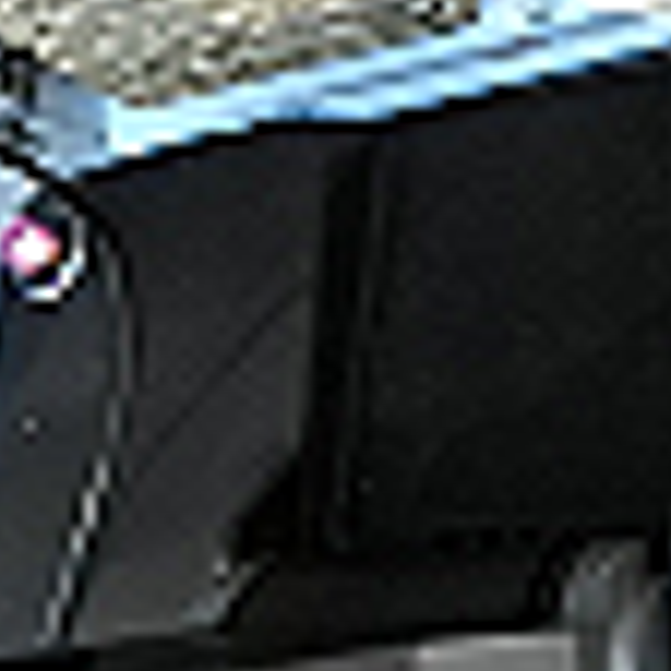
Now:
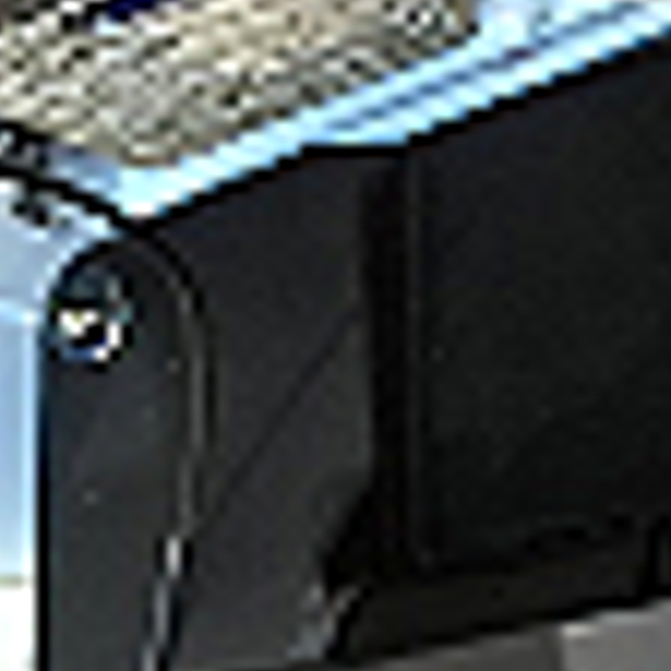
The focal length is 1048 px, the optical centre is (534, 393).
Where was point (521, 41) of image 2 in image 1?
[523, 33]
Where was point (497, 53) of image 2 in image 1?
[496, 42]
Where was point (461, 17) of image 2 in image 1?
[460, 4]
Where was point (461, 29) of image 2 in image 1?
[459, 15]
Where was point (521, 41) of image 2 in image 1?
[523, 33]
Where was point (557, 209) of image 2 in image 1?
[518, 213]
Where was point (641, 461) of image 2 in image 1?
[559, 474]
